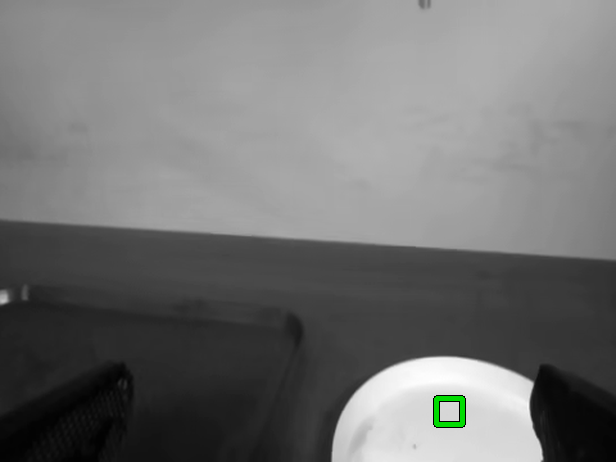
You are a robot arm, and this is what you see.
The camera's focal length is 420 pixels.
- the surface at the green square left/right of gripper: right
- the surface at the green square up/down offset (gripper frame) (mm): down by 203
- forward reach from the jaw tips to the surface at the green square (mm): 174
